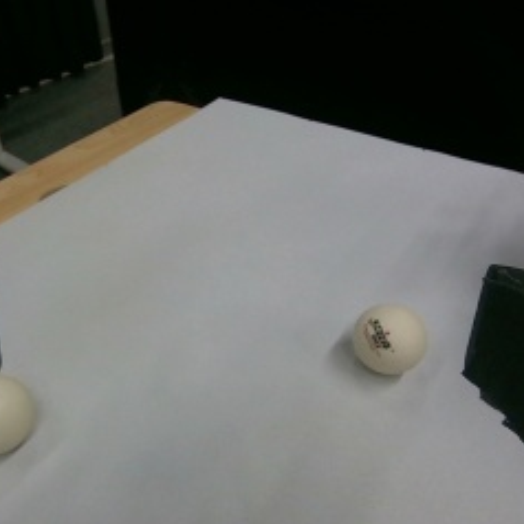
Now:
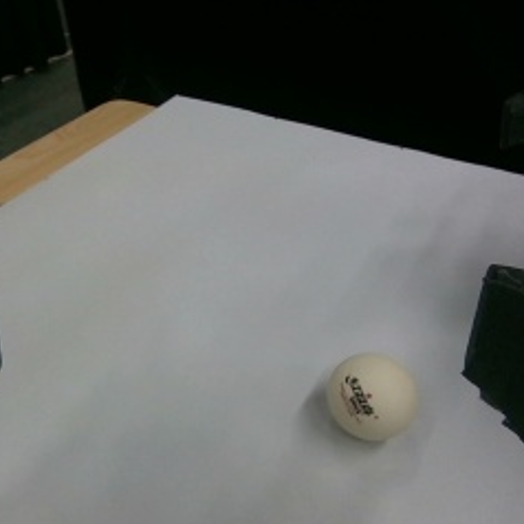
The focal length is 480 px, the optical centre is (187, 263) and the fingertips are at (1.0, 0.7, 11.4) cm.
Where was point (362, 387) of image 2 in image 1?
[382, 326]
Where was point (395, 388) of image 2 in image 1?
[409, 329]
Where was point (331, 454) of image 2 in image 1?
[353, 388]
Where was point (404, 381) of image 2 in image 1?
[416, 325]
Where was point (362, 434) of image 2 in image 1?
[380, 368]
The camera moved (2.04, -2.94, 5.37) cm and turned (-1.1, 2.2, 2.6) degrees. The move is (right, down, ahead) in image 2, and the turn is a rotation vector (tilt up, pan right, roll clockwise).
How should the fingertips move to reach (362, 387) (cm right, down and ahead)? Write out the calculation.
Same point in image 1: (382, 326)
Lens distortion: small
Without the rotation = (382, 326) rotated by (1.1, -2.2, -2.6) degrees = (363, 307)
Disparity in y = 307 - 387 = -80 px
Pixels from centre = 307 - 263 = 44 px
Depth = (focal length · move down - pixels from centre · move ahead) / disparity = (480 · (-2.94) - 44 · 5.37) / (-80) = (-1411.2 - 236.28) / (-80) = -1647.48 / (-80) = 20.6 cm
Right of the camera = (x - centre x) · depth / focal length = (362 - 187) · 20.6 / 480 = 7.5 cm
Down from the camera = (y - centre y) · depth / focal length = (387 - 263) · 20.6 / 480 = 5.3 cm
From the fingertips = (right, down, depth) - fingertips = (7.5, 5.3, 20.6) - (1.0, 0.7, 11.4) = (6.5, 4.6, 9.2) cm
Between the fingers? no
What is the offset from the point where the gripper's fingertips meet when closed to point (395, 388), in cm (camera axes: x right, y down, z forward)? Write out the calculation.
Same point in image 1: (409, 329)
Lens distortion: small
Without the rotation = (409, 329) rotated by (1.1, -2.2, -2.6) degrees = (389, 309)
Disparity in y = 309 - 388 = -79 px
Pixels from centre = 309 - 263 = 46 px
Depth = (focal length · move down - pixels from centre · move ahead) / disparity = (480 · (-2.94) - 46 · 5.37) / (-79) = (-1411.2 - 247.02) / (-79) = -1658.22 / (-79) = 21.0 cm
Right of the camera = (x - centre x) · depth / focal length = (395 - 187) · 21.0 / 480 = 9.1 cm
Down from the camera = (y - centre y) · depth / focal length = (388 - 263) · 21.0 / 480 = 5.5 cm
From the fingertips = (right, down, depth) - fingertips = (9.1, 5.5, 21.0) - (1.0, 0.7, 11.4) = (8.1, 4.8, 9.6) cm
Between the fingers? no
